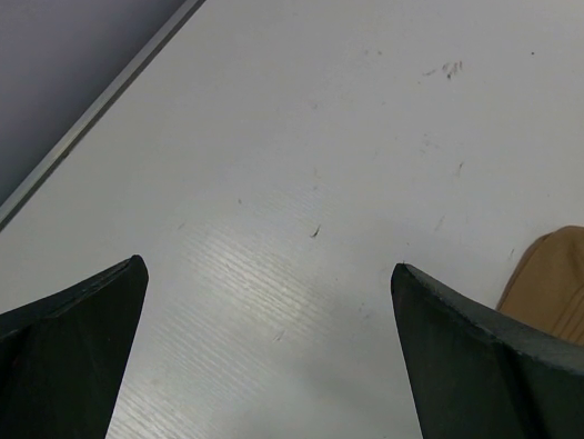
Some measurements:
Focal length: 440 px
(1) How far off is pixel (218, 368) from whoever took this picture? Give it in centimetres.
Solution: Its depth is about 33 cm.
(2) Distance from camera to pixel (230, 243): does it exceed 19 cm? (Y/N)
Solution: Y
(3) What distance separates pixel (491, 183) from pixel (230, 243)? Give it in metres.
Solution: They're about 0.23 m apart.
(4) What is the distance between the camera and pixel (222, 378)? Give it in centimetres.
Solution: Roughly 32 cm.
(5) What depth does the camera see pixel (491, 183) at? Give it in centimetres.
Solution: 38 cm.
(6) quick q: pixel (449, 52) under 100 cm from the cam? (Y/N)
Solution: Y
